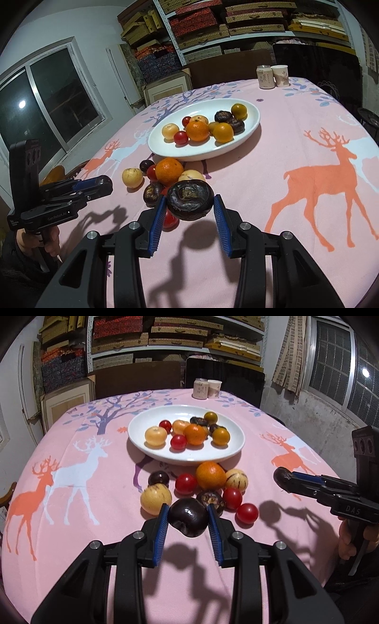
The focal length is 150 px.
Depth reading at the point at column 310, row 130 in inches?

8.5 inches

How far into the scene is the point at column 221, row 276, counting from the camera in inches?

4.4 inches

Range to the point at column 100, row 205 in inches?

10.3 inches

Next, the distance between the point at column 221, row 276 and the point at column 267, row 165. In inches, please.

6.6 inches

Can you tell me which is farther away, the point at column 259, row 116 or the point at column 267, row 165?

The point at column 259, row 116

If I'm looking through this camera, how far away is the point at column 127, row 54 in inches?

52.2 inches

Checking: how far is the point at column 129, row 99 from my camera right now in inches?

60.0 inches

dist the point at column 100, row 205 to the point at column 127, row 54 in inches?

74.1 inches

